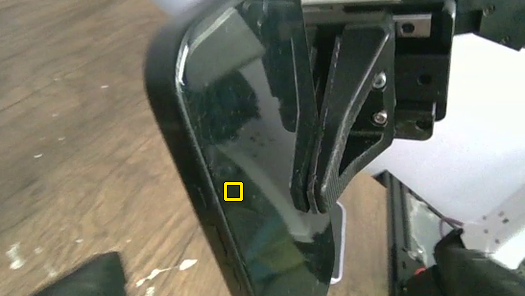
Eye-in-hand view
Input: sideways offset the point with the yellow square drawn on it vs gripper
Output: Left: 1.3 centimeters.
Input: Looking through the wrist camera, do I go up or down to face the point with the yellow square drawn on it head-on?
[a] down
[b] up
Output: b
